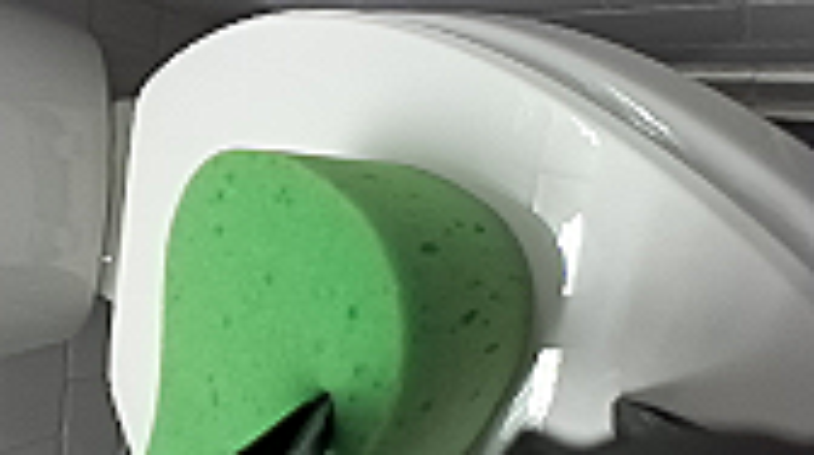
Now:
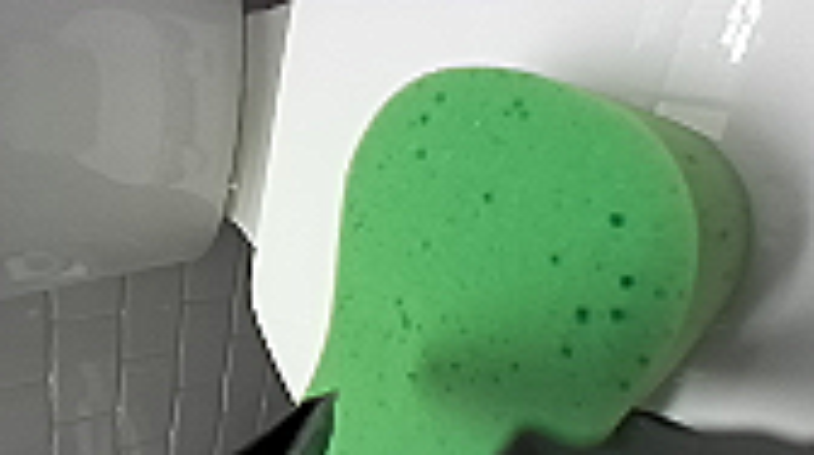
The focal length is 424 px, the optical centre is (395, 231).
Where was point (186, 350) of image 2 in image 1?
[72, 432]
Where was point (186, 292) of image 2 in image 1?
[70, 370]
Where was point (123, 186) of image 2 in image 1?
out of view
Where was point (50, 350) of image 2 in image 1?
out of view
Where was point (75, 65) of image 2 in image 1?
out of view
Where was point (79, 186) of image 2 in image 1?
out of view
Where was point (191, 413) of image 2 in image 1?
out of view
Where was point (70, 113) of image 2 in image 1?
out of view
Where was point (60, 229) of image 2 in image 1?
out of view
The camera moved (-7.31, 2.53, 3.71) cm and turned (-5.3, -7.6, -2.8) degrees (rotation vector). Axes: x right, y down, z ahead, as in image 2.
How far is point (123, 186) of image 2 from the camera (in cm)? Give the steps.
In image 1: out of view, so can't triangulate
Depth by eye ≈ 36.8 cm
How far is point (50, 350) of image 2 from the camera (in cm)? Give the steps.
In image 1: out of view, so can't triangulate
Depth by eye ≈ 53.7 cm
